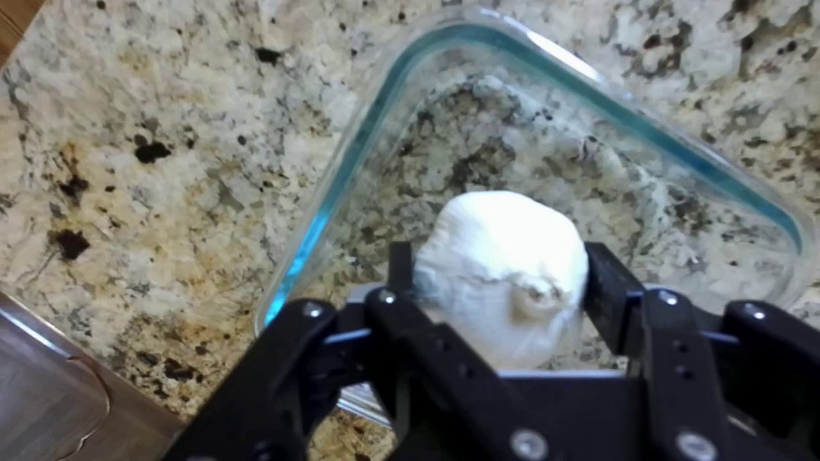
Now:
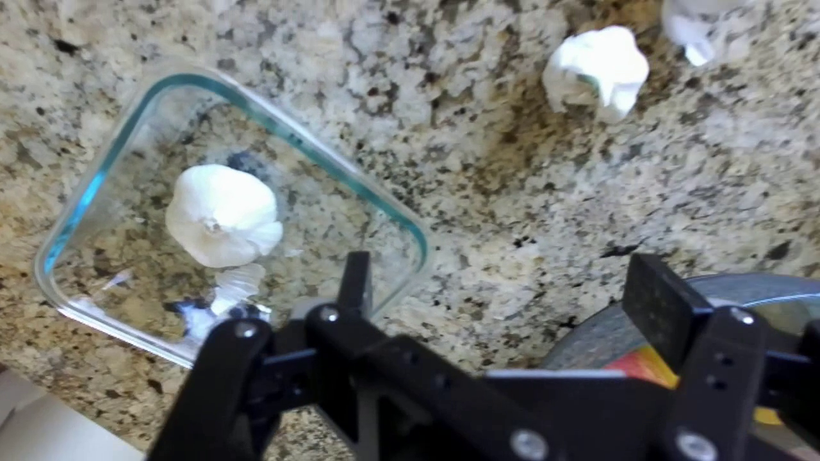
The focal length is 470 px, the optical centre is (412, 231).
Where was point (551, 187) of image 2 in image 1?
out of view
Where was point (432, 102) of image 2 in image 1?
[742, 42]
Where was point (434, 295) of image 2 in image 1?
hidden
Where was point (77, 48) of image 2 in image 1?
[279, 55]
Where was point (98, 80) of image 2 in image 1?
[303, 90]
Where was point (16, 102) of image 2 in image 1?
[217, 134]
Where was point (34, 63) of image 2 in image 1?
[235, 82]
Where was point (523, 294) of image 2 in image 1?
out of view
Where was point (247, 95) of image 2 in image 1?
[536, 41]
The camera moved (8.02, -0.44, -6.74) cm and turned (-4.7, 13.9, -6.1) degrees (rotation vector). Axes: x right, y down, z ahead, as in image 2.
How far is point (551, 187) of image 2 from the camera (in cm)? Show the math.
Match in image 1: out of view, so can't triangulate
Depth by eye ≈ 31.1 cm
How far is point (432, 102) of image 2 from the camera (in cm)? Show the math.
Match in image 1: (742, 42)
Lens distortion: small
With the camera's turn undone = (742, 42) rotated by (4.7, -13.9, 6.1) degrees = (619, 51)
Disparity in x = 619 - 432 = 187 px
Pixels from centre = 619 - 412 = 207 px
Depth = (focal length * move right - pixels from centre * move ahead) / disparity = (470 * 8.02 - 207 * (-6.74)) / 187 = (3769.4 - (-1395.18)) / 187 = 5164.58 / 187 = 27.6 cm
